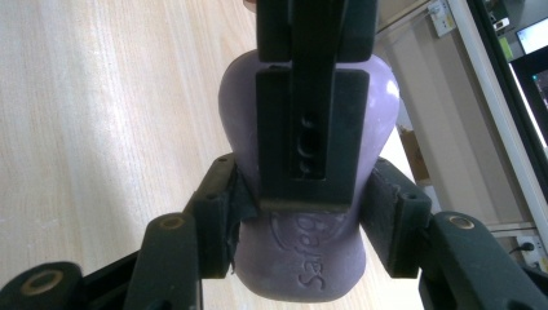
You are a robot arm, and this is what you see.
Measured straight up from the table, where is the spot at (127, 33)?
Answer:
0 millimeters.
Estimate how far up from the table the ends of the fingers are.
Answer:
110 millimeters.
